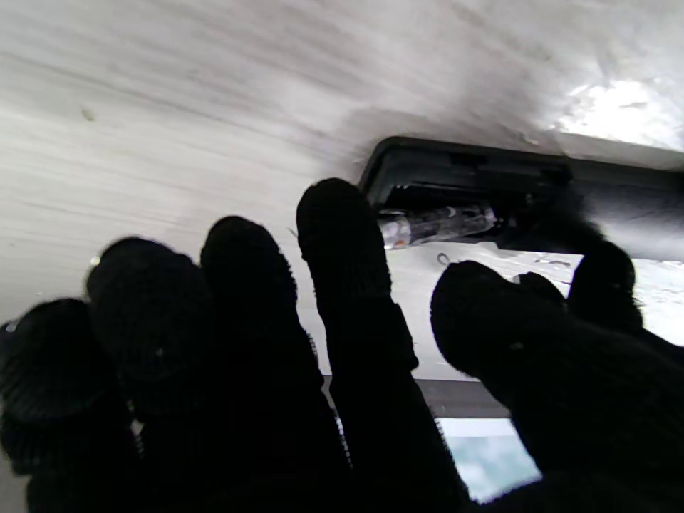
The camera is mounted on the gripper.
Do you think the surface at <418, 303> or the surface at <439, 159> is closer to the camera?
Answer: surface at <439, 159>
Depth to the battery located at <435, 223>, please. (in cm) Number only.
Answer: 12.2
Could you work out the distance between the surface at <418, 303> and the battery located at <435, 223>? (in cm) Number only.
Answer: 13.3
Find the distance between the surface at <638, 122> and the camera. (in cm) Number only.
Answer: 11.2
Not the pixel distance, the real one: how far is the surface at <118, 323> from the surface at <275, 88>? (in cm) Number only.
Answer: 6.1
